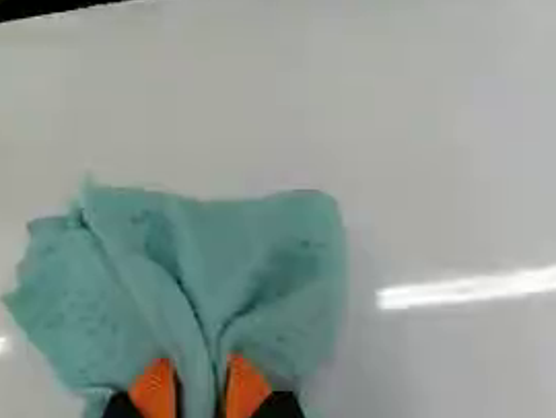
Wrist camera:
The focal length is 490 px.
Length of the straight line joining the point at <188, 33> and the green towel at pixel <188, 276>? 26.5 centimeters
Out of the point at <15, 19> and the green towel at pixel <188, 276>, which is closer in? the green towel at pixel <188, 276>
Which sits in front relative to the camera, the point at <417, 87> or the point at <1, 256>? the point at <1, 256>
the point at <396, 178> vs the point at <194, 322>, which is further away the point at <396, 178>
In this image, is the point at <410, 233> over 60 centimeters away from the camera? Return a boolean. false
